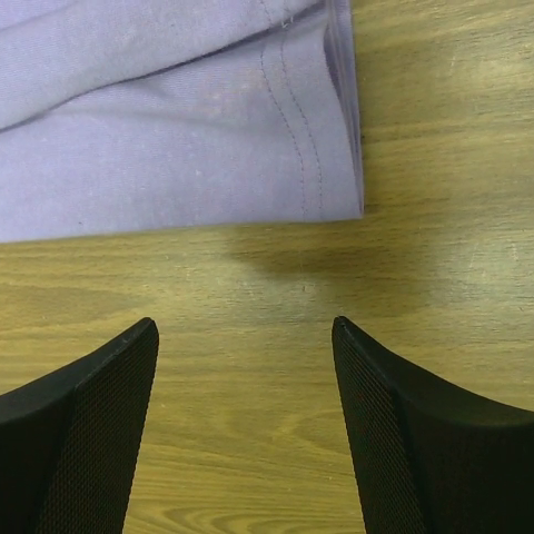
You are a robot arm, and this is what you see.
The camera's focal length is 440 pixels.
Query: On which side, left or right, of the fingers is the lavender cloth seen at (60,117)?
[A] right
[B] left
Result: [B] left
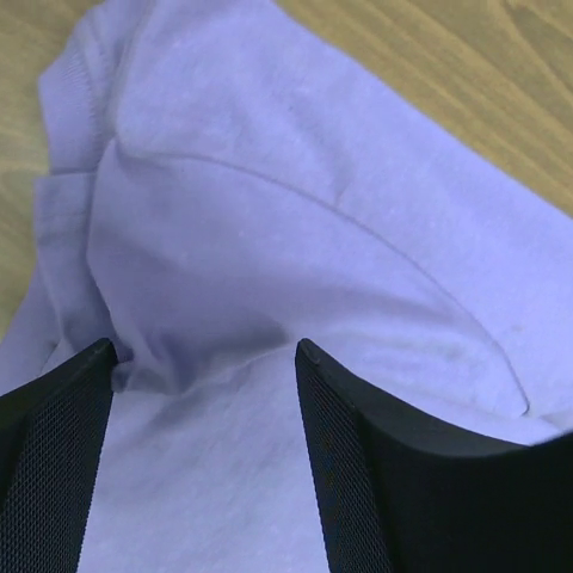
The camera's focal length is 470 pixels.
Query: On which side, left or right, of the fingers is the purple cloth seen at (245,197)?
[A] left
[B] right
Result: [B] right
